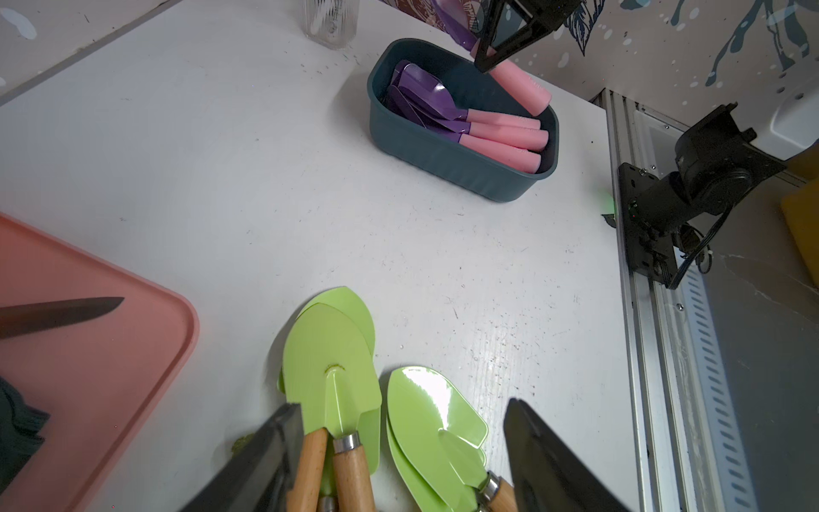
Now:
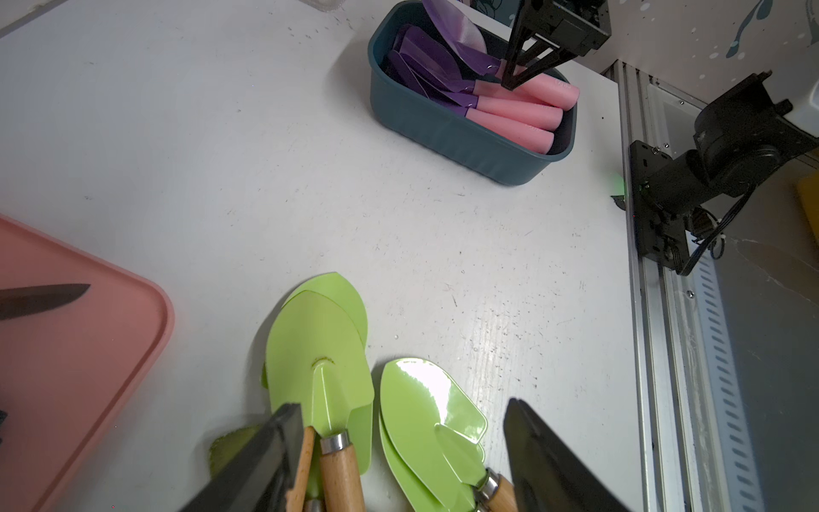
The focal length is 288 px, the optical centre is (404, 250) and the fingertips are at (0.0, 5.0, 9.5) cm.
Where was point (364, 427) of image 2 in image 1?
[372, 430]
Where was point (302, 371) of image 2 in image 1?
[316, 377]
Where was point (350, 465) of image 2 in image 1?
[361, 464]
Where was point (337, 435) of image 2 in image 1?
[348, 436]
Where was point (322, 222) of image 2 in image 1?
[332, 240]
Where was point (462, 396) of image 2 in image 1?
[463, 403]
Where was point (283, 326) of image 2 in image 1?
[298, 335]
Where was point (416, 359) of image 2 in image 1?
[420, 368]
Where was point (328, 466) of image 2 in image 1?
[340, 465]
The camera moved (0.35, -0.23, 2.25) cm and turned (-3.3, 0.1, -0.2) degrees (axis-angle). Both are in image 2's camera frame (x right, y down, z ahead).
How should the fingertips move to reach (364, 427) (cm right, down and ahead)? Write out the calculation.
Same point in image 1: (372, 430)
Lens distortion: small, but non-square pixels can throw off triangulation
Estimated depth ≈ 20.5 cm
Right of the camera ≈ -2.9 cm
Down from the camera ≈ 11.9 cm
From the fingertips = (right, down, depth) − fingertips = (-2.9, 11.9, 20.5) − (0.0, 5.0, 9.5) = (-2.9, 6.9, 11.0) cm
If I closed now, would that point be between the fingertips? no
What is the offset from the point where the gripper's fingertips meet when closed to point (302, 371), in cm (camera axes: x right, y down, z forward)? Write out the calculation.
Same point in image 1: (316, 377)
Lens distortion: small
With the camera's turn undone = (316, 377) rotated by (3.3, -0.1, 0.2) degrees = (317, 357)
Disparity in x = 317 − 302 = 15 px
Pixels from centre = 317 − 404 = -87 px
Depth = (focal length × move right − pixels from centre × move ahead) / disparity = (288 × 0.35 − (-87) × 2.25) / 15 = (100.8 − (-195.75)) / 15 = 296.55 / 15 = 19.8 cm
Right of the camera ≈ -7.0 cm
Down from the camera ≈ 7.9 cm
From the fingertips = (right, down, depth) − fingertips = (-7.0, 7.9, 19.8) − (0.0, 5.0, 9.5) = (-7.0, 2.9, 10.3) cm
If I closed now, would that point be between the fingertips? no
